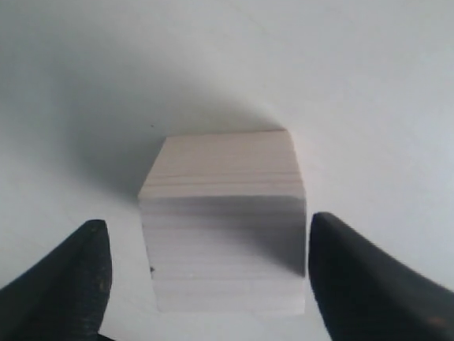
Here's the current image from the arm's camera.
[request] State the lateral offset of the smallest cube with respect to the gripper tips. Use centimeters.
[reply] Right 0.4 cm.
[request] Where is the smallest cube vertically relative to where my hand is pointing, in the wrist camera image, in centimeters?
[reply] Up 2.0 cm.
